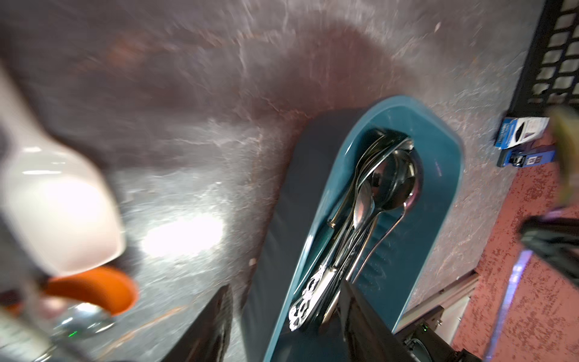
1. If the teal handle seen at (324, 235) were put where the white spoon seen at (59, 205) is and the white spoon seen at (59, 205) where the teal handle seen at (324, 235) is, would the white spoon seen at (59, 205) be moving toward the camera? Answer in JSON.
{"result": "no"}
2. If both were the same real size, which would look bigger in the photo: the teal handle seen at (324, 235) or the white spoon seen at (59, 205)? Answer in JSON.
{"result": "the white spoon"}
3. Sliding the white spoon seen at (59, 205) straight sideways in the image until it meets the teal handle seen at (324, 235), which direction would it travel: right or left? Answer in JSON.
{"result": "right"}
